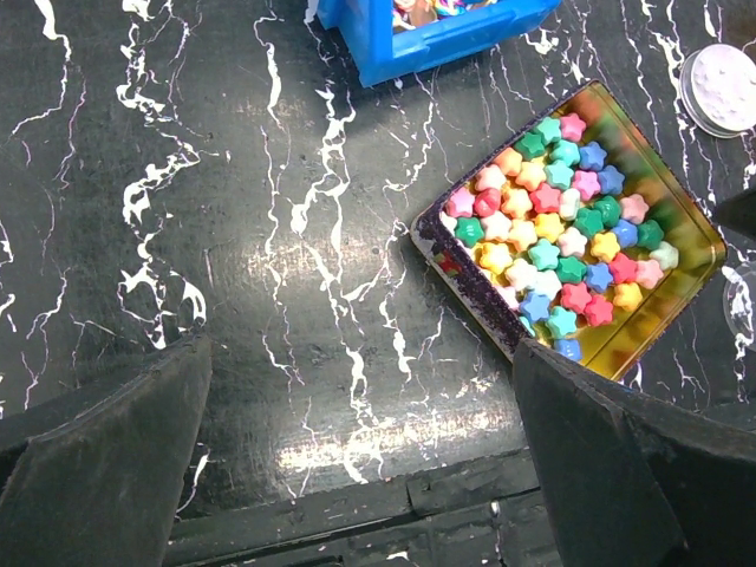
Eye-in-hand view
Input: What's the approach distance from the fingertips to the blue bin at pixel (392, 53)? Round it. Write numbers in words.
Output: Twenty-four centimetres
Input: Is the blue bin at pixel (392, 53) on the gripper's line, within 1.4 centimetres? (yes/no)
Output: No
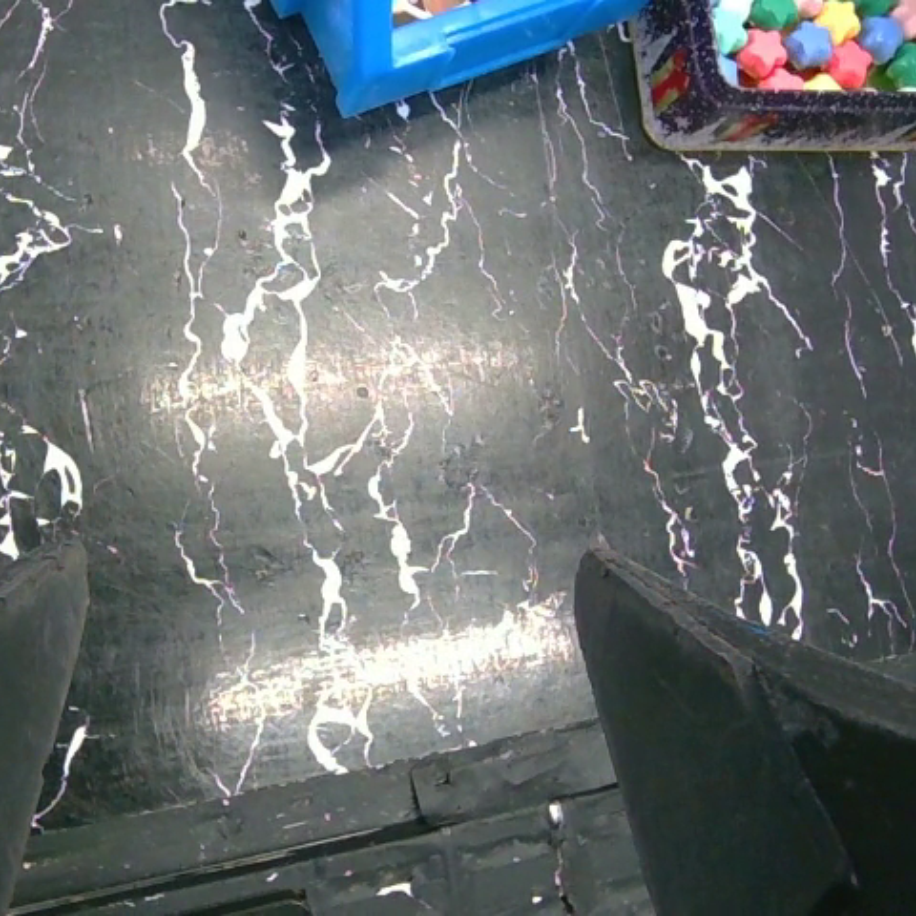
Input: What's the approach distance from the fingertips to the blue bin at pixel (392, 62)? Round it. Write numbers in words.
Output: Twenty-three centimetres
